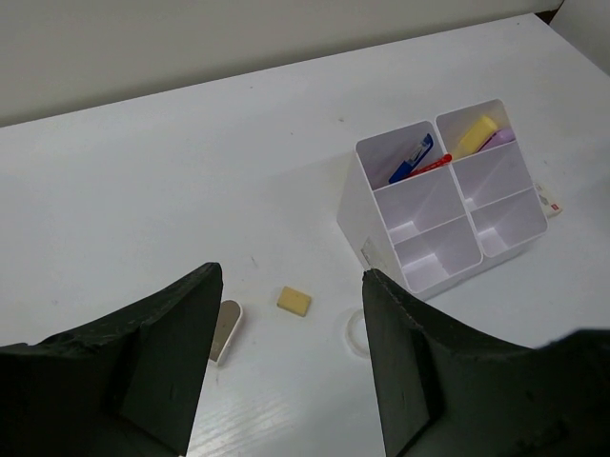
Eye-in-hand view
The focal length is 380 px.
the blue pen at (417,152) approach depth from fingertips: 8.9 inches
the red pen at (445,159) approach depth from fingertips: 8.6 inches
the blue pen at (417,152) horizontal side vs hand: right
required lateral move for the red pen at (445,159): right
